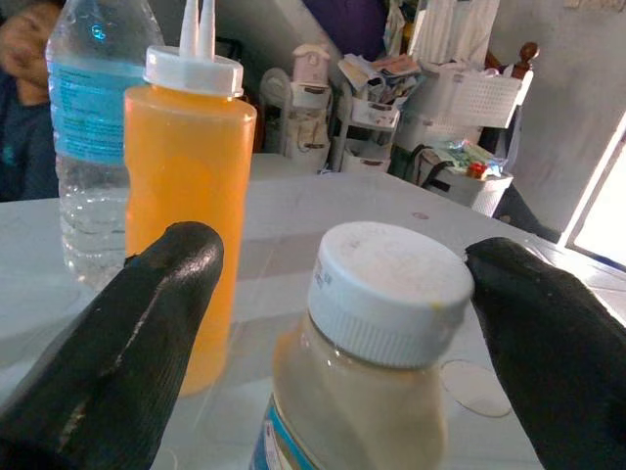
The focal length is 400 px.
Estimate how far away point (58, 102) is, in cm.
22.0
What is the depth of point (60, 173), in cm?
24.3
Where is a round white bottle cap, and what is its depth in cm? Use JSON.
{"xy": [389, 293], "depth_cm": 8.0}
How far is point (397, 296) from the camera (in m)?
0.08
